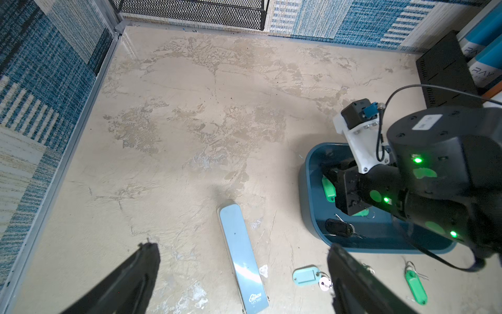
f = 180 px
Q1. gap between jaw tips and the long pale blue case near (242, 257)?
A1. 0.174 metres

Q2. how far ahead of the gripper tips is the black-tagged key along its axis
A2. 0.168 metres

Q3. How far do I shift left or right to line up with the black-tagged key?
A3. 0.178 metres right

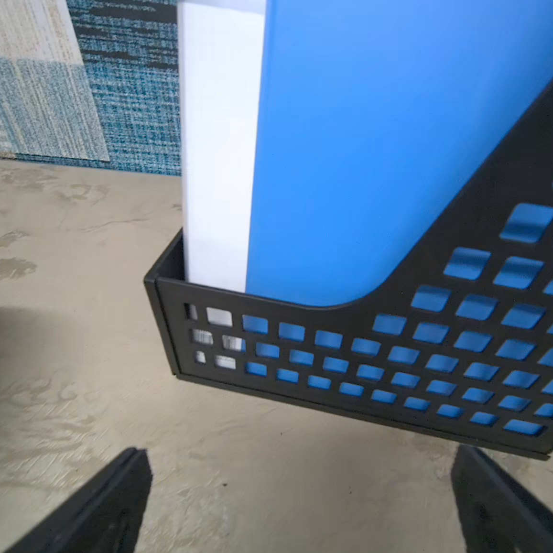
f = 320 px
Q4. gap between jaw tips and the black perforated file holder near (517, 168)?
A4. 0.113 metres

